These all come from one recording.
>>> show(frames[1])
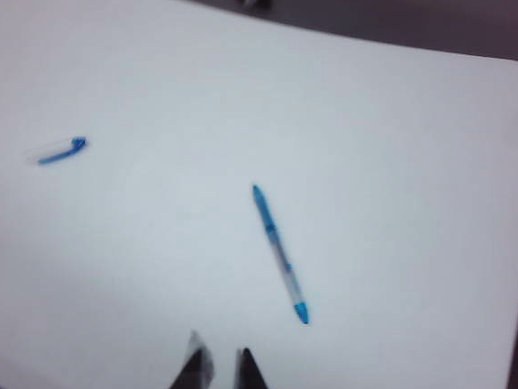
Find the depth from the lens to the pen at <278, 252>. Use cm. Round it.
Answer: 37 centimeters.
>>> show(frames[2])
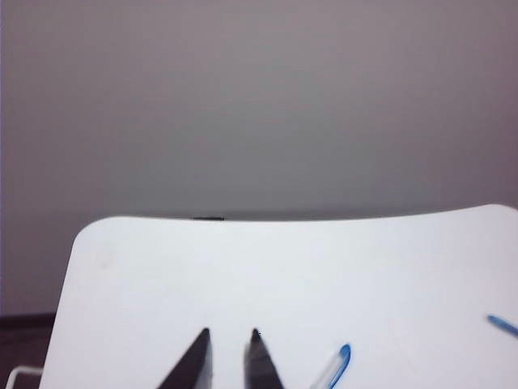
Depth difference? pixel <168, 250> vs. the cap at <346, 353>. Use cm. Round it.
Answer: 9 centimeters.
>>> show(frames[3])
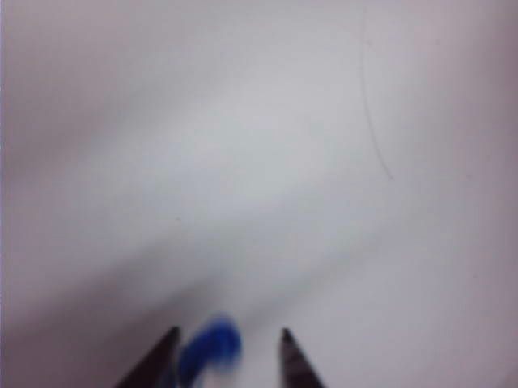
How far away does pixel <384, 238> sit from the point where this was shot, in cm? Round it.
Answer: 17 centimeters.
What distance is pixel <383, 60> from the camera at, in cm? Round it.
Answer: 15 centimeters.
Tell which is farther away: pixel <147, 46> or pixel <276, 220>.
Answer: Pixel <276, 220>.
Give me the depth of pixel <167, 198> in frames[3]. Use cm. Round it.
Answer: 13 centimeters.
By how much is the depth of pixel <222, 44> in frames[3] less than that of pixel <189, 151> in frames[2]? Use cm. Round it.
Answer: 68 centimeters.
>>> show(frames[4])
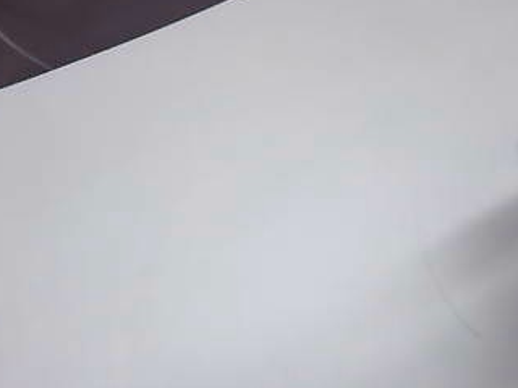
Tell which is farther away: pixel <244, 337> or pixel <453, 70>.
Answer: Pixel <453, 70>.
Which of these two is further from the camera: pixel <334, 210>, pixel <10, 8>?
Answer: Pixel <10, 8>.
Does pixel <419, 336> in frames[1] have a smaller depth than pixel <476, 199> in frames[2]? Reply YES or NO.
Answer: YES.
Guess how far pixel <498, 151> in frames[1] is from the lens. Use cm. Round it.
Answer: 39 centimeters.
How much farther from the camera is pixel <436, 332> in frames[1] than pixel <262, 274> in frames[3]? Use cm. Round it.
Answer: 19 centimeters.
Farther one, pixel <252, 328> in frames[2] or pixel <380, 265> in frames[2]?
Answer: Pixel <380, 265> in frames[2].
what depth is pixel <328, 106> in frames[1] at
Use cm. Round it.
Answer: 42 centimeters.
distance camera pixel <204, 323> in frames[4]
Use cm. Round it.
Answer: 37 centimeters.
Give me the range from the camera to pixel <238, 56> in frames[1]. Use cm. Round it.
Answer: 45 centimeters.
